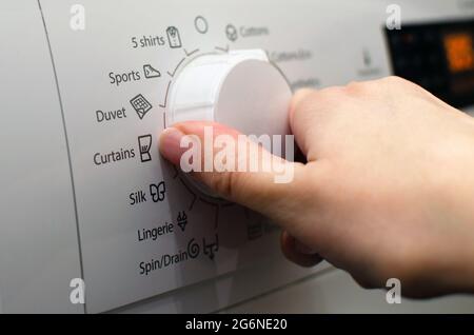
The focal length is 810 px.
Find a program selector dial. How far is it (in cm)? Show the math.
Location: (232, 93)
Edges: (170, 87), (290, 98)
Size in the image = √((290 − 170)² + (98 − 87)²) = 121 px
Physical size ≈ 5.3 cm
Distance = focal length × physical size / size in the image = 810 × 5.3 / 121 = 35.5 cm
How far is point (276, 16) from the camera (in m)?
0.397
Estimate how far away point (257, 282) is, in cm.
39.1
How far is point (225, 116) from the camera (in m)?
0.350
